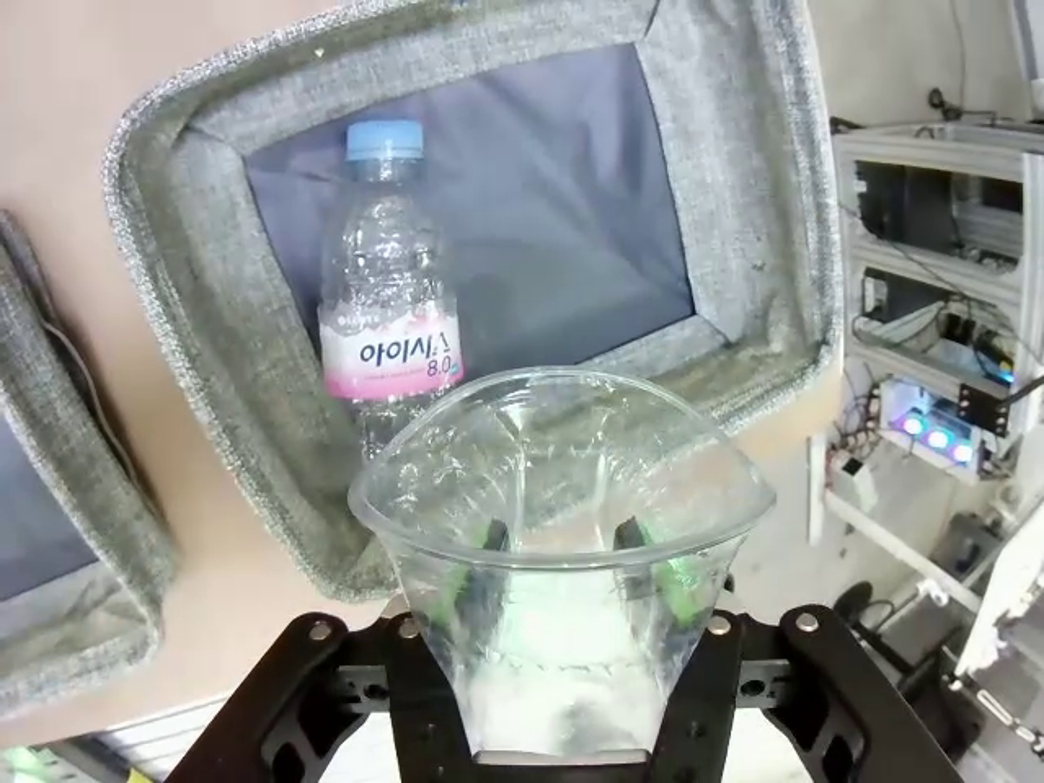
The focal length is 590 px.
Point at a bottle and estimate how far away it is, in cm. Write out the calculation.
Position in the image: (389, 333)
Edges: (322, 296), (446, 280)
Span in the image = √((446 - 322)² + (296 - 280)²) = 125 px
True span ≈ 5.3 cm
Distance = focal length · true span / span in the image = 590 · 5.3 / 125 = 25.0 cm
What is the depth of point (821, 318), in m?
0.289
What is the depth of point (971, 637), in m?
1.150
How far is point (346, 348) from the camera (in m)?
0.230
